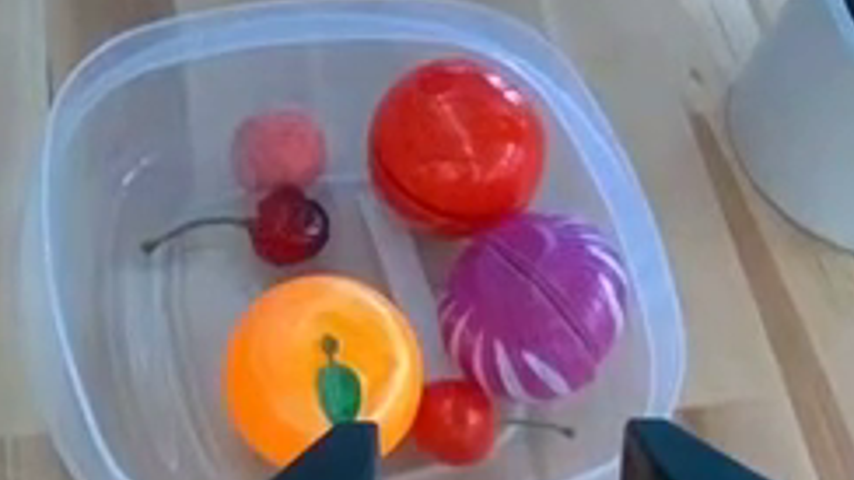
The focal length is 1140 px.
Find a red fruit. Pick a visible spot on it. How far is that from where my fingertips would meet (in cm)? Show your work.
Where the fingertips would meet: at (516, 472), depth ≈ 10.9 cm
Red fruit: at (460, 141), depth ≈ 31.8 cm
Ahead = object depth - fingertip depth = 31.8 - 10.9 = 20.9 cm
Right of the fingertips ≈ 0.5 cm
Down from the fingertips ≈ -5.6 cm
Total distance = √(ahead² + right² + down²) = √(20.9² + 0.5² + (-5.6)²) = 21.6 cm
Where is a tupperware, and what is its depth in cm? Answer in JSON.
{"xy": [110, 166], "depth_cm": 35.8}
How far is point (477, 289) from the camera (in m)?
0.31
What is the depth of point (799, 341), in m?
0.38
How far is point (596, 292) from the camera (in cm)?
30.7
